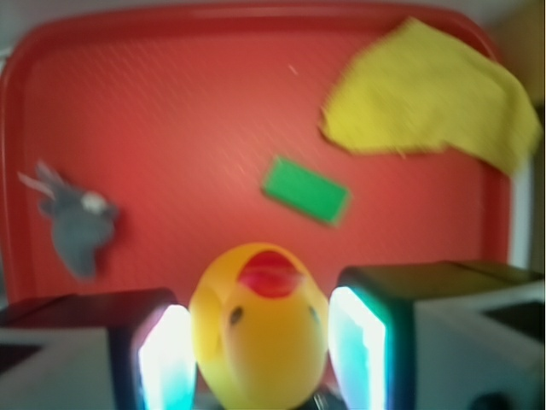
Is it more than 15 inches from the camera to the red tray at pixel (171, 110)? No.
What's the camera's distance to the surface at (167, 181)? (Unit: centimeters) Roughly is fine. 21 centimeters.
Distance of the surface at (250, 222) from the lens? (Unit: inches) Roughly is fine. 9 inches.
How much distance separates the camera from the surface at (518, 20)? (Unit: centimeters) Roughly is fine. 17 centimeters.
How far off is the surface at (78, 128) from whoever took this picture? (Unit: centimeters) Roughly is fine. 21 centimeters.
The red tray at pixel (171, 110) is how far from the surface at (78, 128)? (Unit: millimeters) 76 millimeters.
